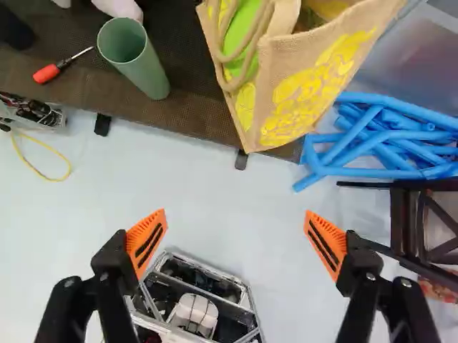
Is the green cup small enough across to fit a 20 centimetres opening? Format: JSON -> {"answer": true}
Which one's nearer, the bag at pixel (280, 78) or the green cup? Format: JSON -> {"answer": "bag"}
